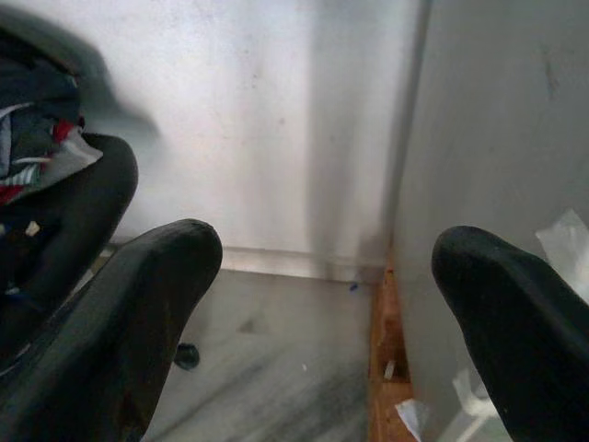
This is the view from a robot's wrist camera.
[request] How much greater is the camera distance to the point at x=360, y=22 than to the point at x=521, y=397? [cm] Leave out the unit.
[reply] 47.0
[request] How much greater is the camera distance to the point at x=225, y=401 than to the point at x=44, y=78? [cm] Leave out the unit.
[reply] 24.8
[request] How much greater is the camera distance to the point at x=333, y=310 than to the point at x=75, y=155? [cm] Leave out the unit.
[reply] 33.3
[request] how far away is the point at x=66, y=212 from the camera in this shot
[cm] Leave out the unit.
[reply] 51.9
